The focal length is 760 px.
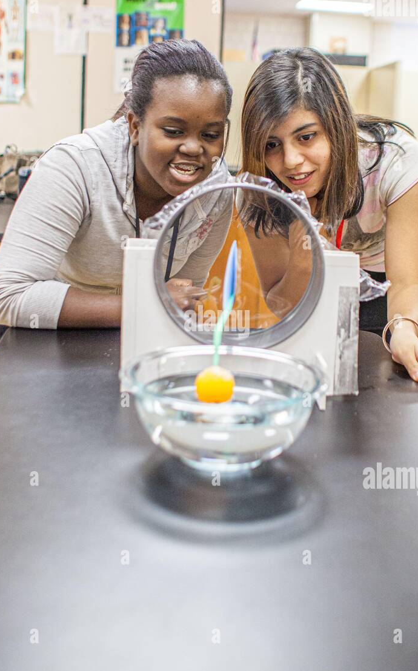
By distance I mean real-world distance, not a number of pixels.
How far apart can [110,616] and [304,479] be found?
0.85 feet

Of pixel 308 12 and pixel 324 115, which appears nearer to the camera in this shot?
pixel 324 115

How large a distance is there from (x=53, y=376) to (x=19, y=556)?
0.43m

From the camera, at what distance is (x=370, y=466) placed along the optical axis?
73 centimetres

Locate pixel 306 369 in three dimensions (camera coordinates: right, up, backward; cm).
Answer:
(10, -4, -80)

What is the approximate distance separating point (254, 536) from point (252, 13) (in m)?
10.0

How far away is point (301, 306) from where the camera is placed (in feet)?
3.02

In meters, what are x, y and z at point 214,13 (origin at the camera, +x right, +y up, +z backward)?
(0.03, 1.81, -4.30)

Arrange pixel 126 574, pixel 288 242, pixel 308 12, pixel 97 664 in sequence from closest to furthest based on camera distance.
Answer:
pixel 97 664, pixel 126 574, pixel 288 242, pixel 308 12

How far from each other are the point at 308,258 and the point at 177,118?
0.40m

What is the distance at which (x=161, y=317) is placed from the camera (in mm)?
894

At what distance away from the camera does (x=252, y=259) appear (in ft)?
3.84

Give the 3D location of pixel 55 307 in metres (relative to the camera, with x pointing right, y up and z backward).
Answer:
(-0.23, 0.04, -1.16)

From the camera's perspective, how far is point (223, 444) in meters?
0.66

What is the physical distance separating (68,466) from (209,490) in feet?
0.47

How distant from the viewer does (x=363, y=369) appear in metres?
1.06

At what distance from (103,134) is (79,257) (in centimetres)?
22

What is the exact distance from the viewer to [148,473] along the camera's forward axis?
2.31 feet

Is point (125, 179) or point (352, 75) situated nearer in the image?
point (125, 179)

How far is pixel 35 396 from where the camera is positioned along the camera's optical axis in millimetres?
897

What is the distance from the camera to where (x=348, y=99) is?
1.31 metres

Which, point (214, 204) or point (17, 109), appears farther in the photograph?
point (17, 109)

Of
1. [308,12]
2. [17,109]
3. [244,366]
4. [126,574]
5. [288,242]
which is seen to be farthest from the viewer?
[308,12]
